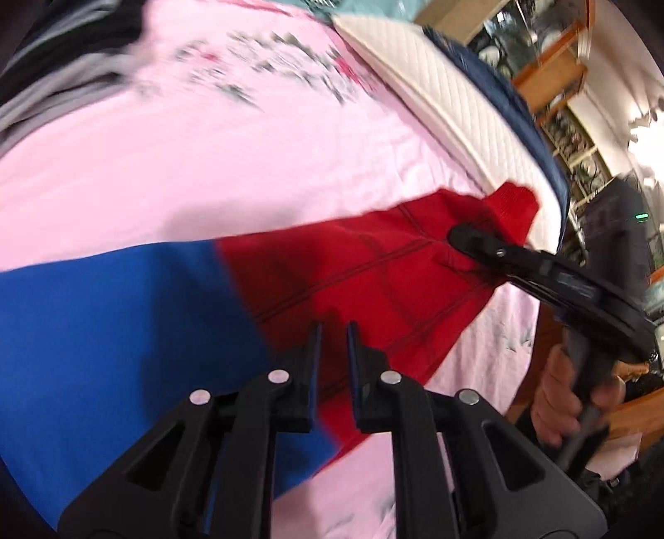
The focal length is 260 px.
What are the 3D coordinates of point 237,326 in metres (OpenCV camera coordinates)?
(-0.046, 0.031, 0.117)

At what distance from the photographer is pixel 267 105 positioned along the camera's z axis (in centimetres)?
23.3

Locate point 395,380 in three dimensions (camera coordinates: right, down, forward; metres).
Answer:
(0.020, 0.037, 0.073)

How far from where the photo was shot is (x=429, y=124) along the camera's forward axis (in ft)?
1.346

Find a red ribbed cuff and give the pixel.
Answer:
(513, 205)

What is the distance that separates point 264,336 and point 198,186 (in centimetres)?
12.5

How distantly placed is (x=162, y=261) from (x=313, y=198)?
0.134 m

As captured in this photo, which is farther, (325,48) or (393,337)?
(325,48)

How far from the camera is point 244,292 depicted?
12.4 cm

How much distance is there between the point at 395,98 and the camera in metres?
0.427

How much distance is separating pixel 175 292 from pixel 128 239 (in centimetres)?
6.6

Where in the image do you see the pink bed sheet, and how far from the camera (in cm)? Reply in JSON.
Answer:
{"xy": [208, 166], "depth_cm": 17.7}

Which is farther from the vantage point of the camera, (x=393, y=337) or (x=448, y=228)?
(x=448, y=228)

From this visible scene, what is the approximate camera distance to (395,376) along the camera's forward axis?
0.075 m

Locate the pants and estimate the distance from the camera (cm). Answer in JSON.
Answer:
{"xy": [332, 282], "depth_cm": 13.6}

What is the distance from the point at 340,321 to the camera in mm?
130

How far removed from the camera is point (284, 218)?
19.0cm

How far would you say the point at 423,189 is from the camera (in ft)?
1.006

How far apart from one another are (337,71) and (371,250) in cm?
36.6

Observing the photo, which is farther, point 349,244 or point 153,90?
point 153,90
